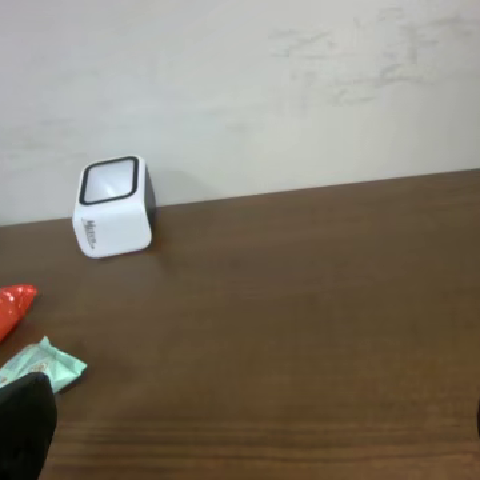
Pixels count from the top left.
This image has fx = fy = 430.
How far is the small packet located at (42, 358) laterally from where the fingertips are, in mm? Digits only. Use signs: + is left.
173
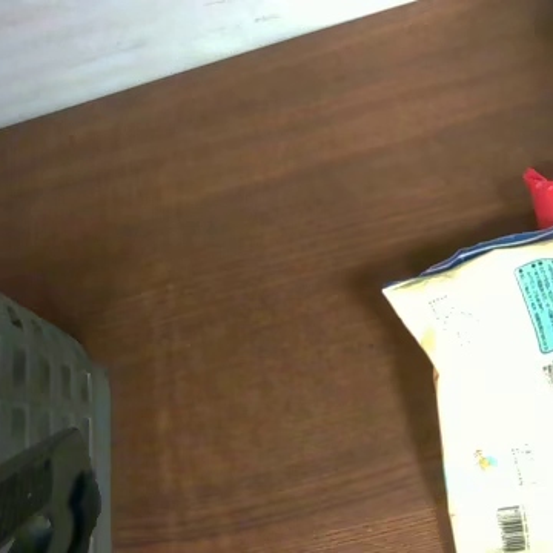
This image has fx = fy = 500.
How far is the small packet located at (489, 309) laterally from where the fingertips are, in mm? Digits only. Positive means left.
-98
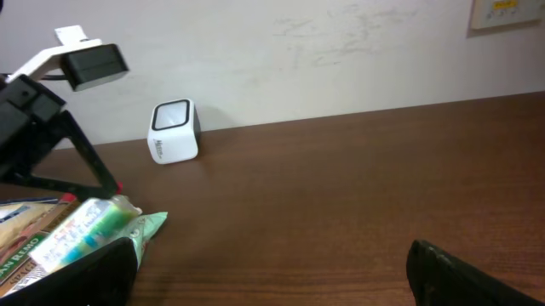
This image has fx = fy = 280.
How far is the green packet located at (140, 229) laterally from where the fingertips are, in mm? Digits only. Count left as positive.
153
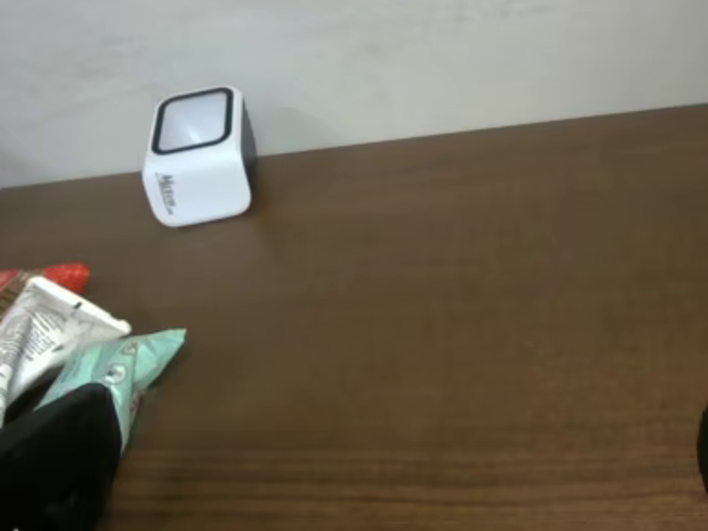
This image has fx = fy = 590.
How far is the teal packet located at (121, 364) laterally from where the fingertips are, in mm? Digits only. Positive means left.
157
